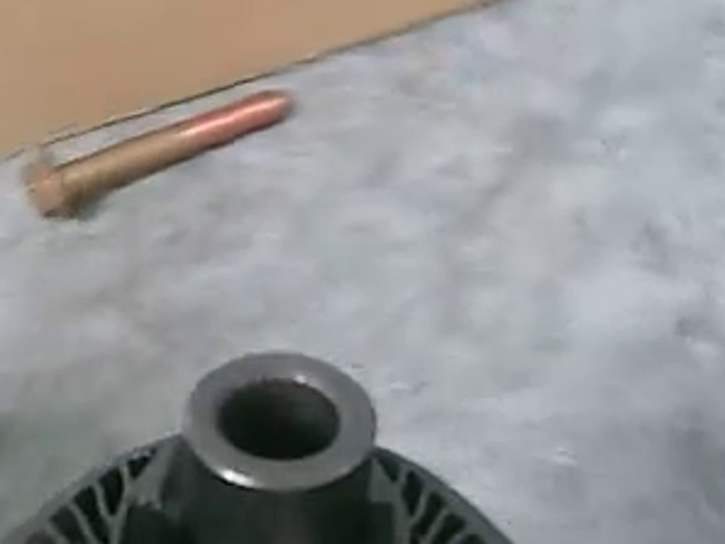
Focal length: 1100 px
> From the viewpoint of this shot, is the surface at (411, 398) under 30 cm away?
Yes.
